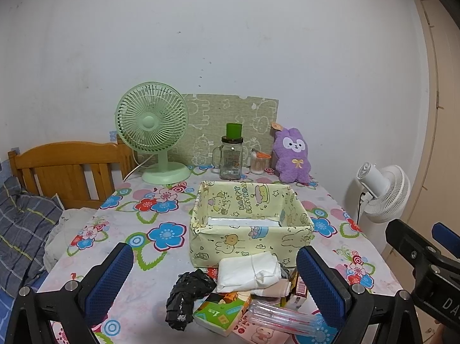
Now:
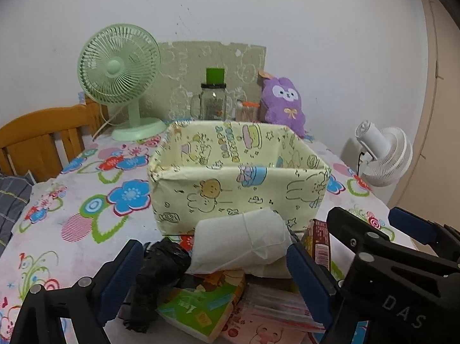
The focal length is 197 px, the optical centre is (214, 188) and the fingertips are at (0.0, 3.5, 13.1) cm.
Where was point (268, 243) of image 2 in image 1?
[265, 275]
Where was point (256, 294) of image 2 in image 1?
[257, 307]
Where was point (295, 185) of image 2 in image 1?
[287, 237]
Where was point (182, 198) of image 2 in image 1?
[212, 244]
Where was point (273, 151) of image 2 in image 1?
[278, 204]
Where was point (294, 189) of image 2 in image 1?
[287, 239]
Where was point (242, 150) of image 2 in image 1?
[254, 204]
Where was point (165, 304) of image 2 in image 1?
[198, 311]
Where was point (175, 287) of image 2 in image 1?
[205, 301]
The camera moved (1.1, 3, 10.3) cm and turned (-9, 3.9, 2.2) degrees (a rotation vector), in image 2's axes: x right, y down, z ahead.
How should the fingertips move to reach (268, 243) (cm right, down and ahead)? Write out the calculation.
Same point in image 1: (265, 275)
Lens distortion: too large to triangulate
Depth by eye: about 15.7 cm
Right of the camera: about 4.5 cm
Down from the camera: about 4.7 cm
From the fingertips = (right, down, depth) - fingertips = (4.5, 4.7, 15.7) - (0.0, 3.5, 13.1) = (4.5, 1.2, 2.6) cm
Is that point where the fingertips would close? no
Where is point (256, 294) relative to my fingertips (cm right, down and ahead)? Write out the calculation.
Same point in image 1: (257, 307)
Lens distortion: too large to triangulate
Depth by eye: about 15.6 cm
Right of the camera: about 3.8 cm
Down from the camera: about 9.6 cm
From the fingertips = (right, down, depth) - fingertips = (3.8, 9.6, 15.6) - (0.0, 3.5, 13.1) = (3.8, 6.1, 2.5) cm
Is that point where the fingertips would close? no
